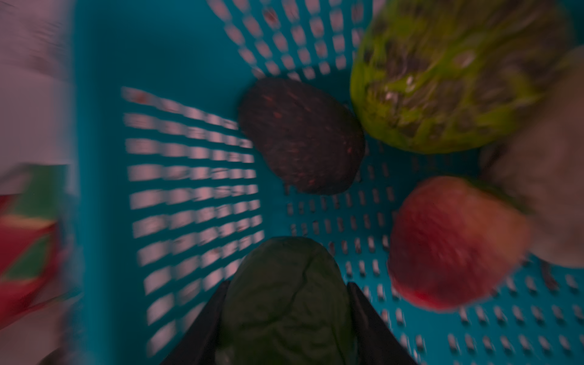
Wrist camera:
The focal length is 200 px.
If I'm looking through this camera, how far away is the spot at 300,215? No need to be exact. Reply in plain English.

Its depth is about 6 inches.

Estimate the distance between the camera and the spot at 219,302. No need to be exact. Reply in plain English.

About 3 inches.

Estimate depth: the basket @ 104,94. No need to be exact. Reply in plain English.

Somewhere near 3 inches.

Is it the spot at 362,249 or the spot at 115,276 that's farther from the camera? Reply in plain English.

The spot at 362,249 is more distant.

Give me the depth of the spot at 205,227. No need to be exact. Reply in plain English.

I'd estimate 4 inches.

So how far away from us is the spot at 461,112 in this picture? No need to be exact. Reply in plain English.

I'd estimate 3 inches.

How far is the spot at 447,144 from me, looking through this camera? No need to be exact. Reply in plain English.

About 4 inches.

